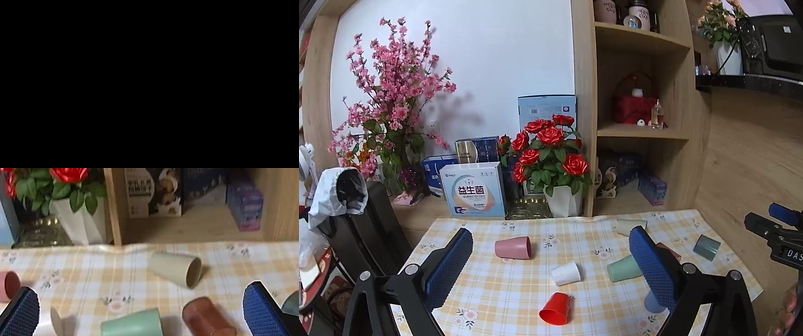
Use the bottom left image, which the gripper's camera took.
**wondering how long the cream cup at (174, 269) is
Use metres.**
0.126

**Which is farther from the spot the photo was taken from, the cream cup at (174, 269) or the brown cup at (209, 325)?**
cream cup

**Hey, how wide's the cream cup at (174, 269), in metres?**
0.063

